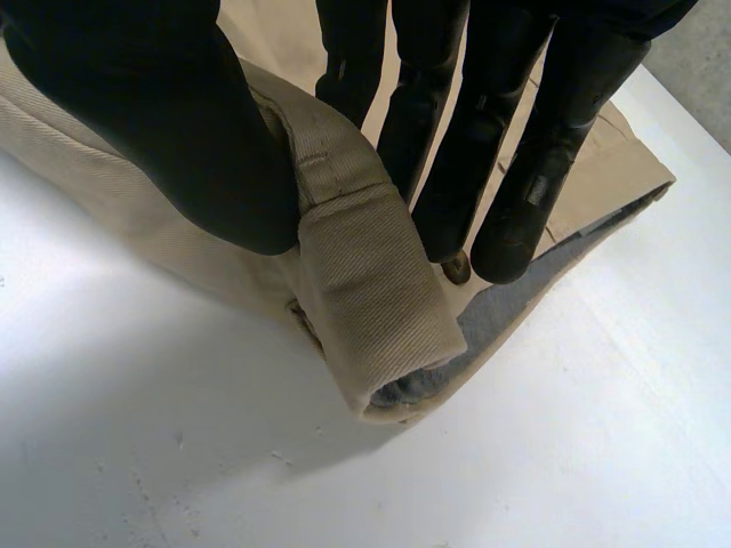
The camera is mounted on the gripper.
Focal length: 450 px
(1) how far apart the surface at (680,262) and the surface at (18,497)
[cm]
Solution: 41.4cm
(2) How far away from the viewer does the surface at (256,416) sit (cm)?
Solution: 14.9cm
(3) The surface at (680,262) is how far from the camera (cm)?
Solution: 34.8cm
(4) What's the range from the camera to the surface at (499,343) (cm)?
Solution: 21.0cm
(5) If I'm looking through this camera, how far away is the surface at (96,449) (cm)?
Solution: 12.6cm
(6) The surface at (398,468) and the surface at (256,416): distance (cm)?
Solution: 5.4cm
